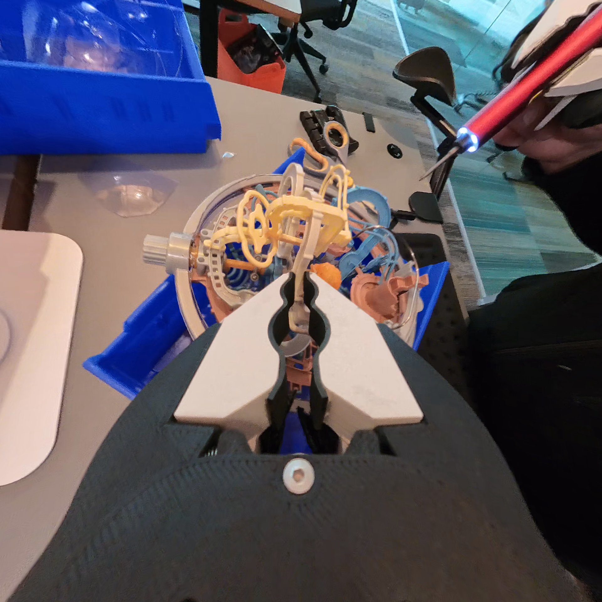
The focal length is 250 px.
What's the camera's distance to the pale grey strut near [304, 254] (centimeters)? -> Looks like 13.5 centimeters.
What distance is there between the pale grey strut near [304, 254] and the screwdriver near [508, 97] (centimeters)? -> Just about 17.8 centimeters.
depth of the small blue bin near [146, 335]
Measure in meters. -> The depth is 0.205 meters.
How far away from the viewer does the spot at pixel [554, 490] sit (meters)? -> It's about 0.258 meters away.
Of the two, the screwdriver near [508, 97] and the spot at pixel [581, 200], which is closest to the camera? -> That's the screwdriver near [508, 97].
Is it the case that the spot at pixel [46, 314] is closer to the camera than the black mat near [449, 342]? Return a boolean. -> True
